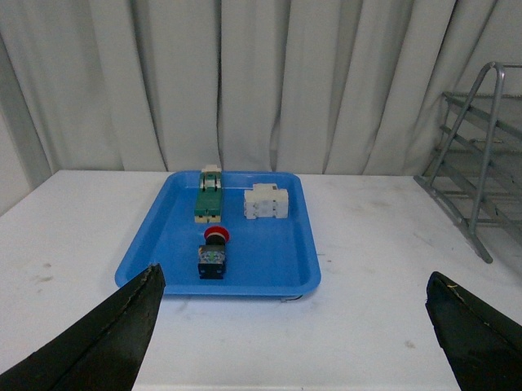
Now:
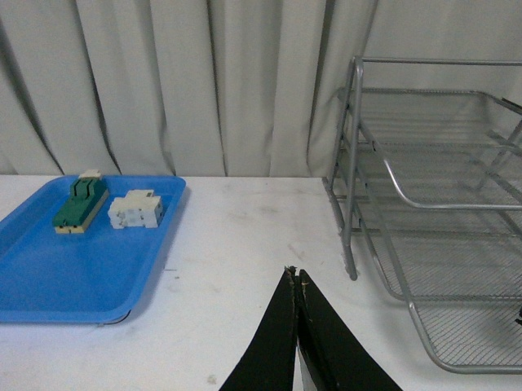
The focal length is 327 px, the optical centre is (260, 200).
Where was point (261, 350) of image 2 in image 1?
on the gripper
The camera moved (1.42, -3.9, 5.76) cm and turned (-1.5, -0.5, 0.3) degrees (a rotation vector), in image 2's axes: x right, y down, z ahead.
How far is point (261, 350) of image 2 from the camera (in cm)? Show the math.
In image 1: it moves with the camera, so can't triangulate
Depth by eye ≈ 6.6 cm
